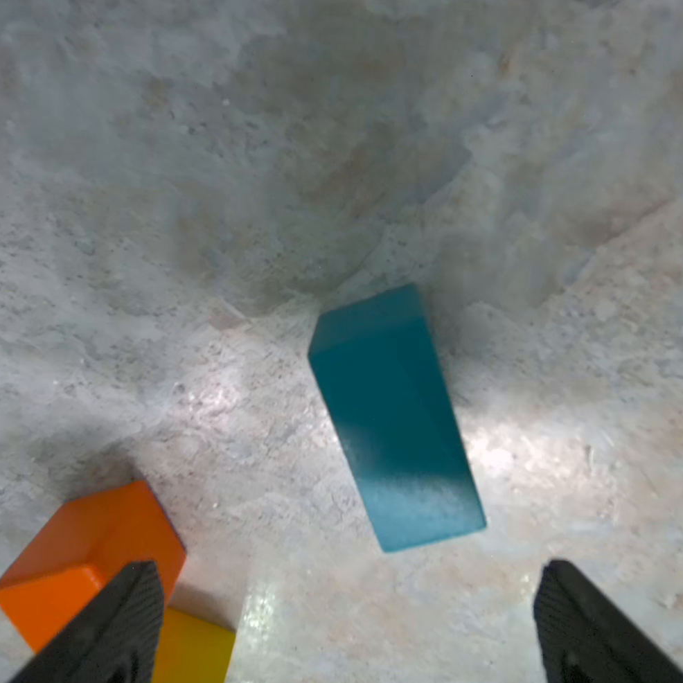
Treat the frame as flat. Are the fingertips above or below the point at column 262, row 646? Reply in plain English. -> In the frame, the fingertips are above the point at column 262, row 646.
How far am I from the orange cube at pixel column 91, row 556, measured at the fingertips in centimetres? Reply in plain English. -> Roughly 6.1 cm.
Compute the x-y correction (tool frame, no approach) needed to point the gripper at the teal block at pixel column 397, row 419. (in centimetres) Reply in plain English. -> 1.1 cm to the right and 2.8 cm up, roughly.
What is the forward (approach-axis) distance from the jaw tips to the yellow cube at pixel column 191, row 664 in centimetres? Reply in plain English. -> 1.7 cm.
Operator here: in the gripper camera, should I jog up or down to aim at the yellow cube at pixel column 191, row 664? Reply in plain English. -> Go down.
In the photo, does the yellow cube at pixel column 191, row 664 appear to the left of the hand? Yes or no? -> Yes
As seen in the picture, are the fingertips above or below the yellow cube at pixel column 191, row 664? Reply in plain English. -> In the picture, the fingertips are above the yellow cube at pixel column 191, row 664.
